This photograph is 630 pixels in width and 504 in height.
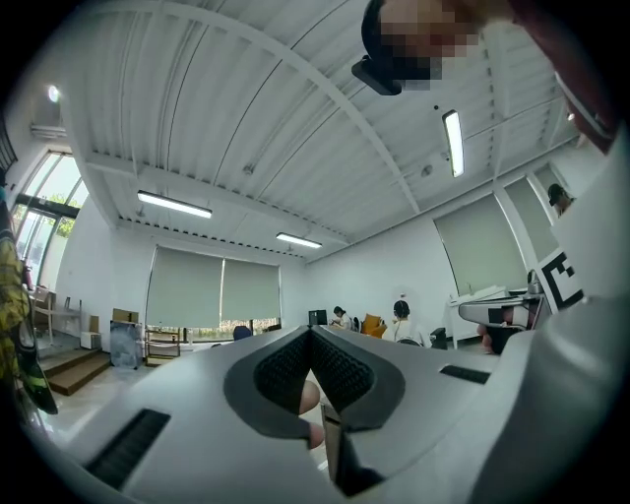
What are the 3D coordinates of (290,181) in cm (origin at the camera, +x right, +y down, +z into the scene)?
(-30.3, -100.8, 200.1)

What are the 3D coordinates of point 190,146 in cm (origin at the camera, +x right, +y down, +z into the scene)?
(-137.5, -119.9, 118.2)

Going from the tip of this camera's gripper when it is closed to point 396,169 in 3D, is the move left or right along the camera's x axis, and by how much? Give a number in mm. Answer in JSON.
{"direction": "right", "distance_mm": 1127}

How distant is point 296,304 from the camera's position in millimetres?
4473

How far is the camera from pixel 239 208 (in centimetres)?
208.4

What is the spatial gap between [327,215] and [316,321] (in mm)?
2912

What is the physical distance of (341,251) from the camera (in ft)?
14.038

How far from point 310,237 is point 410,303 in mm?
2793

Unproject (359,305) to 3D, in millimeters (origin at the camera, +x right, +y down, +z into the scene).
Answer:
(1202, 1359, 3532)

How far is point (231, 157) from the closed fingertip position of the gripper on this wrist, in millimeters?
2045

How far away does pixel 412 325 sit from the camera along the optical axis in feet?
4.238

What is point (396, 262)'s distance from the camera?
3.092 m

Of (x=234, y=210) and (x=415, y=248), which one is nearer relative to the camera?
(x=234, y=210)

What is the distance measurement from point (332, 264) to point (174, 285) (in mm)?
4109

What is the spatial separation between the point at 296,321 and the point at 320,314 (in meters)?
0.786

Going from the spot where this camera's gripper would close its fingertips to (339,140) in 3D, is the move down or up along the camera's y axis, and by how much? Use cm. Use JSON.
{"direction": "up", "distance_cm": 134.0}

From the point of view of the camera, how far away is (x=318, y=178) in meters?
2.003

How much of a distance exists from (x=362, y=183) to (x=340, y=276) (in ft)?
8.696

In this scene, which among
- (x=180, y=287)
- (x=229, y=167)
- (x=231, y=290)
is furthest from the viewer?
(x=231, y=290)

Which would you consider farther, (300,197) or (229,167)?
(300,197)

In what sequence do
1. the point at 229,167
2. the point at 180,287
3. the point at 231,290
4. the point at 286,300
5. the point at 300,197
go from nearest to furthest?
the point at 229,167
the point at 300,197
the point at 180,287
the point at 231,290
the point at 286,300

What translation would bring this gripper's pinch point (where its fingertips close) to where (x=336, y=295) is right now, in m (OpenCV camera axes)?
(0.676, 1.198, 3.988)

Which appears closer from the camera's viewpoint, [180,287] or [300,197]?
[300,197]

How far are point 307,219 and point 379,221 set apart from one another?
1.739m

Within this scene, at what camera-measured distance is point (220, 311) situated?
310.0cm

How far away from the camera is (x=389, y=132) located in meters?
1.349

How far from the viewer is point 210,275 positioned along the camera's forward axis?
3.199 m
